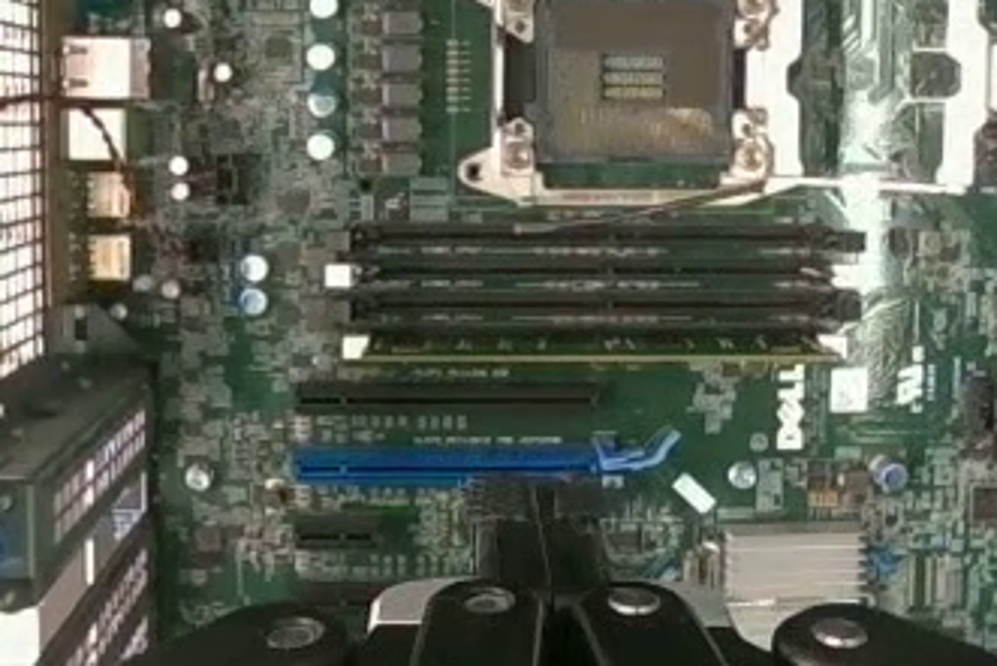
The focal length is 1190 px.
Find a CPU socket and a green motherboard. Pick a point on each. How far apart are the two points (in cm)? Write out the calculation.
CPU socket: pixel (640, 58), depth ≈ 35.2 cm
Green motherboard: pixel (612, 134), depth ≈ 35.2 cm
Offset across the image ≈ 2.4 cm
Depth offset = 35.2 − 35.2 = 0.0 cm
Distance = √(offset across the image² + depth offset²) = √(2.4² + 0.0²) = 2.4 cm
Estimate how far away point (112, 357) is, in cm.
34.4
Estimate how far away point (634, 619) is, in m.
0.108
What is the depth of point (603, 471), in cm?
34.9
